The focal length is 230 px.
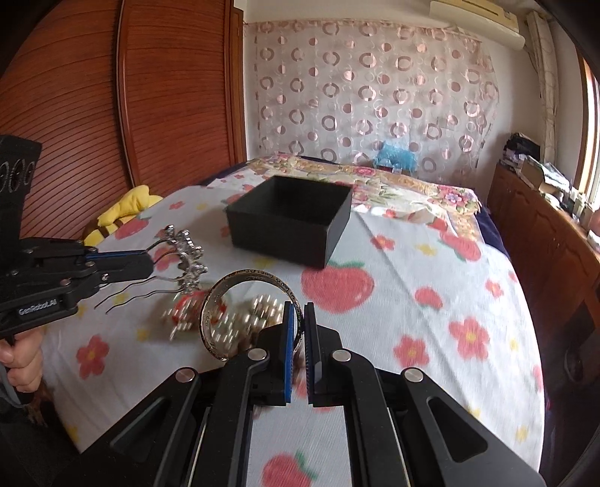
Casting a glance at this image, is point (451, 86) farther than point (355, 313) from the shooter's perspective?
Yes

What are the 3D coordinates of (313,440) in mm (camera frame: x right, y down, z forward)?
(10, 130, 120)

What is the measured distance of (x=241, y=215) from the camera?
0.839ft

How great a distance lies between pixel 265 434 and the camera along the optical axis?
12.4 centimetres

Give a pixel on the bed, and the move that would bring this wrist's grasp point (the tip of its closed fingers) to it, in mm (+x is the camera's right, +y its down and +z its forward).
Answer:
[292, 220], offset (-8, -69, 103)

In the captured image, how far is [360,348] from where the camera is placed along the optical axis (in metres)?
0.181

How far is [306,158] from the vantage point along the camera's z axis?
145.9cm

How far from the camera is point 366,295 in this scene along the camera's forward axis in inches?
8.98

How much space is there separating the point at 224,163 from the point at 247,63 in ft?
4.542

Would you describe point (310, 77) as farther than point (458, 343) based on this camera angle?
Yes

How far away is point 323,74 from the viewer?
61.67 inches

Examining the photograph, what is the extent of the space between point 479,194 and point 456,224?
124.2cm

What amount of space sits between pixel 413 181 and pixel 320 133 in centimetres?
110.8

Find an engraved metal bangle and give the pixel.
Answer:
(232,296)

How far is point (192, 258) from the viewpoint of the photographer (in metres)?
0.159

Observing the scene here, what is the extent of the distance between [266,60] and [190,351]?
239.7 centimetres

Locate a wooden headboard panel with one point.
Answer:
(113, 112)

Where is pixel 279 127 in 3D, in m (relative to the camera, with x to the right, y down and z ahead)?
(-0.187, -1.217, 2.018)

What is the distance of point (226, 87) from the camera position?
1.040 meters

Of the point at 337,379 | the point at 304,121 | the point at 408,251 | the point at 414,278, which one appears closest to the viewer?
the point at 337,379
